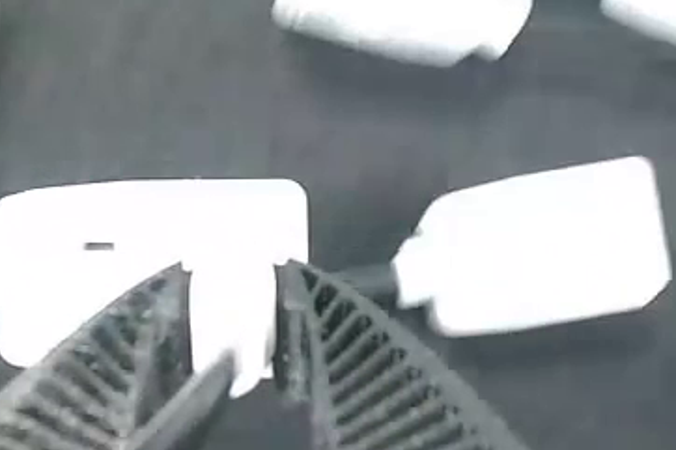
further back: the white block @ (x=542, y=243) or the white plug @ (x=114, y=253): white block
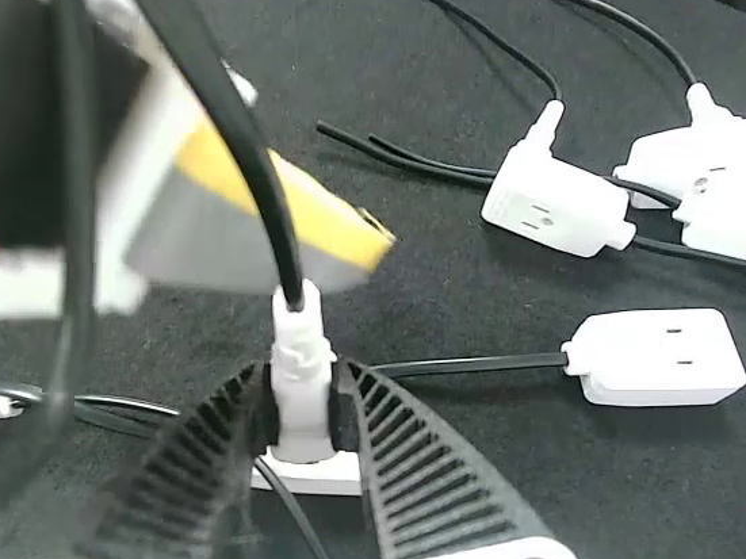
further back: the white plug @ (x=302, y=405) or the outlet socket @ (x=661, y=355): outlet socket
